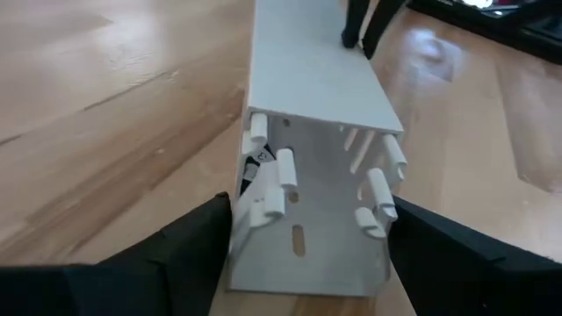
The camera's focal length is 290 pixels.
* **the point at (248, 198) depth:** 9.1 centimetres
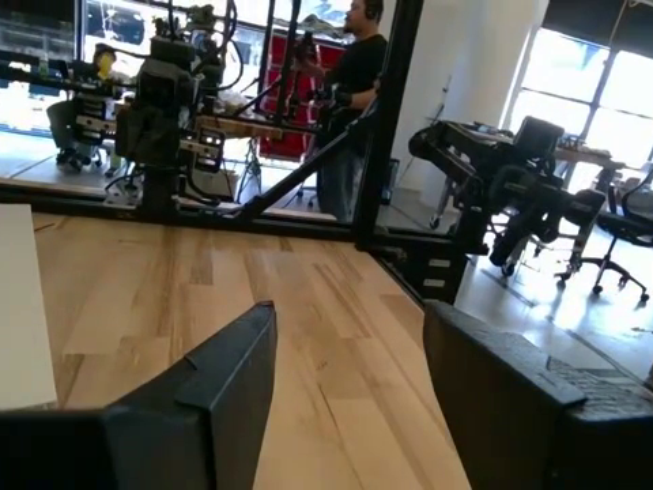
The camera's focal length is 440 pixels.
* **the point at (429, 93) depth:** 382.0 centimetres
